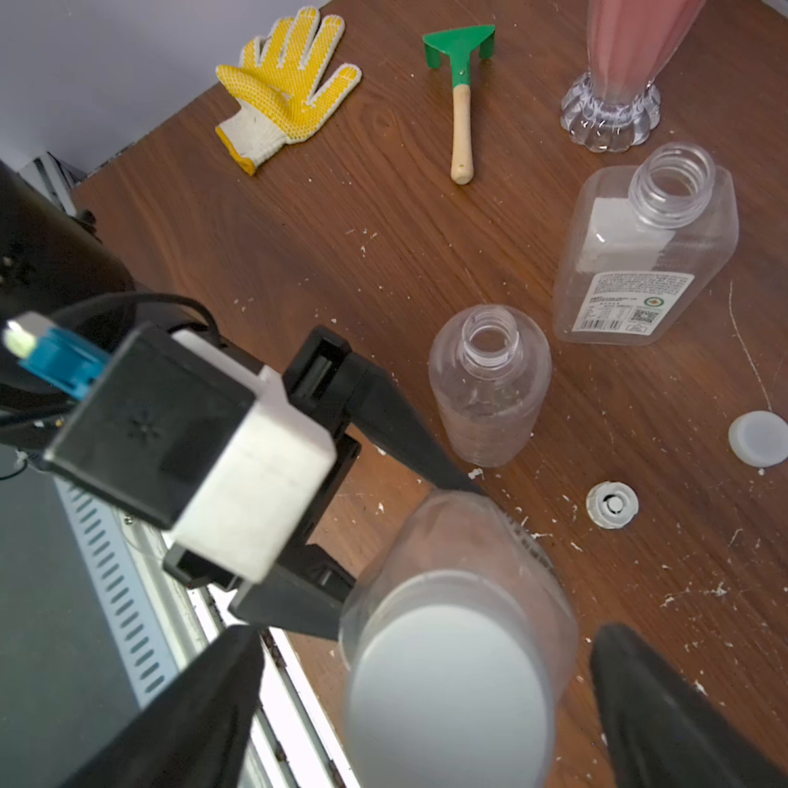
To line the tool tip up with the square labelled bottle at (643, 251), do you move up or down in the image? Answer: Up.
Tool tip moves 90mm along its heading. Still short of the ribbed nozzle cap at (611, 504) afterwards? Answer: Yes.
Left/right offset of the flat white cap at (759, 438) with respect to the end effector? Answer: Right: 273mm.
Tell the distance of the fingers tips to the slim bottle at (488, 389). Answer: Roughly 164mm.
How far left or right should I steer the arm to line up with the ribbed nozzle cap at (611, 504)? Answer: Right: 152mm.
